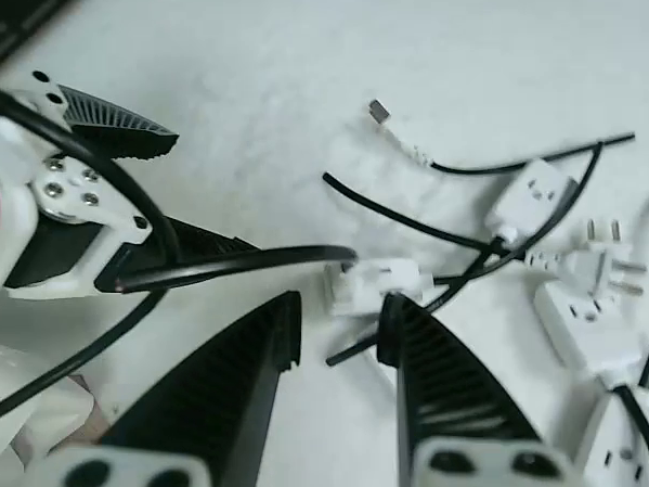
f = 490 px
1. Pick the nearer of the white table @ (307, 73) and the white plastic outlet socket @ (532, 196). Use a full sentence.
Weighing the white table @ (307, 73) against the white plastic outlet socket @ (532, 196) for camera distance, the nearer is the white plastic outlet socket.
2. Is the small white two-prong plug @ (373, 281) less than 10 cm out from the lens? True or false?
false
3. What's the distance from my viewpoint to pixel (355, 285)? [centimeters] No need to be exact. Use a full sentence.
Relative to the camera, pixel (355, 285) sits at a depth of 25 cm.
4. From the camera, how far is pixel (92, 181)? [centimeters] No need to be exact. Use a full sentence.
Seen from the camera, pixel (92, 181) lies at a depth of 15 cm.
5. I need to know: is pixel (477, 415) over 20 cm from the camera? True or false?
false
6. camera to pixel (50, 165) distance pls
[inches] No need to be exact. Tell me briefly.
The z-distance from the camera to pixel (50, 165) is 6 in.
